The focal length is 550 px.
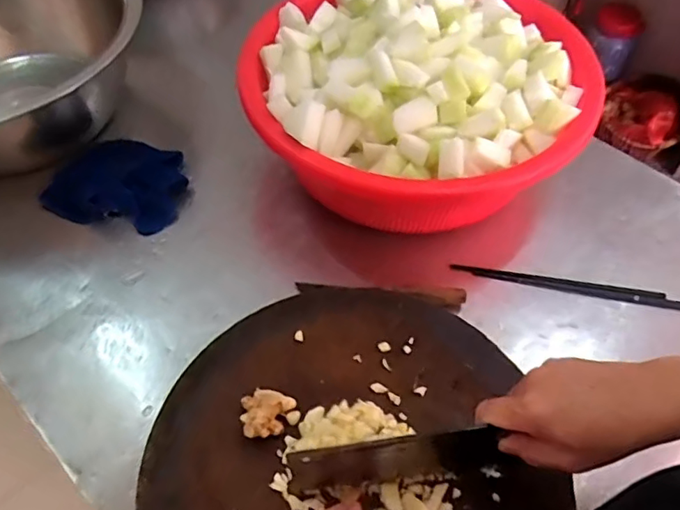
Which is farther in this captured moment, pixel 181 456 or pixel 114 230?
pixel 114 230

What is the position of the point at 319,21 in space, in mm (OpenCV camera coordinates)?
(-28, -317, 745)

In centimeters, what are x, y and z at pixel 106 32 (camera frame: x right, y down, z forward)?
(-38.0, -36.3, 89.7)

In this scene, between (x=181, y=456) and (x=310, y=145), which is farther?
(x=310, y=145)

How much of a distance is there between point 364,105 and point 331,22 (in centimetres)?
20.8

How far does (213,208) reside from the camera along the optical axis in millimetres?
757

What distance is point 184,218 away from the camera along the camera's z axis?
74.6 centimetres

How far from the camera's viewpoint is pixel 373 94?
0.609m

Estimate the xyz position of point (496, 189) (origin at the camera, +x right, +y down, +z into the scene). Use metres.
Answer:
(0.161, -0.067, 0.566)

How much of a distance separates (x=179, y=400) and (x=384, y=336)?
21.5 cm

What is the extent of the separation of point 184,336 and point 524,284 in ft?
1.365

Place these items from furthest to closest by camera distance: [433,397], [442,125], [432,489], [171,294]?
1. [171,294]
2. [442,125]
3. [433,397]
4. [432,489]

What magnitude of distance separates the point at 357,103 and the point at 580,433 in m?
0.394

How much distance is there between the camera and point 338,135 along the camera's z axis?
0.616 meters

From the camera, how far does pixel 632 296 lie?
2.163 ft

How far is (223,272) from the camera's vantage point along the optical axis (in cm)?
69.8

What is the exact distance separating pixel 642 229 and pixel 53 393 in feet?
2.444

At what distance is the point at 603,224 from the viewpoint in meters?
0.739

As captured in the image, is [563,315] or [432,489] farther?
[563,315]

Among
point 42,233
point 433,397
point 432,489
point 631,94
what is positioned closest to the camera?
point 432,489

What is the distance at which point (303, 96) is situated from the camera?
647 mm

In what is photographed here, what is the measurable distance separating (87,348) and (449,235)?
18.30 inches

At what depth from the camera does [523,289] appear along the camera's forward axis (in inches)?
26.60
